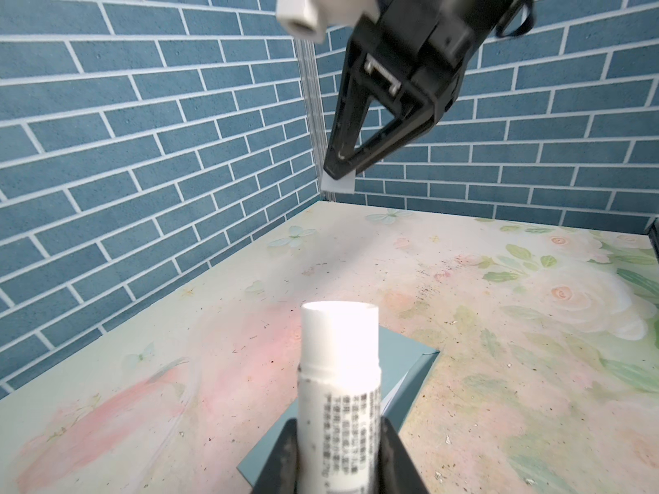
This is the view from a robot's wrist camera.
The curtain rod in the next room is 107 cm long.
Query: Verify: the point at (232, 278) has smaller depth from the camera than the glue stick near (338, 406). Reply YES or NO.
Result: NO.
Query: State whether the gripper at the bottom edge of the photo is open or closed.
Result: Closed around an object
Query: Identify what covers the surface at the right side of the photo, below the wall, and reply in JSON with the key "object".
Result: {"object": "floral-patterned covering"}
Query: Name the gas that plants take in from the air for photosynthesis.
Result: Carbon dioxide
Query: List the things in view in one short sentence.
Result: A white tube held in a gripper, a blue-grey flat item, a floral-patterned surface, brick-patterned walls and a black robotic device are in view.
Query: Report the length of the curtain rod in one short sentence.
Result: The curtain rod is 107 cm long.
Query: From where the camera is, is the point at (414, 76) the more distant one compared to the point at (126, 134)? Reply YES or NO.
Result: NO.
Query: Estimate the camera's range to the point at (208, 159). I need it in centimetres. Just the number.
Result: 59.2
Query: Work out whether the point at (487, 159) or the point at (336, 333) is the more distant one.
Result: point at (487, 159)
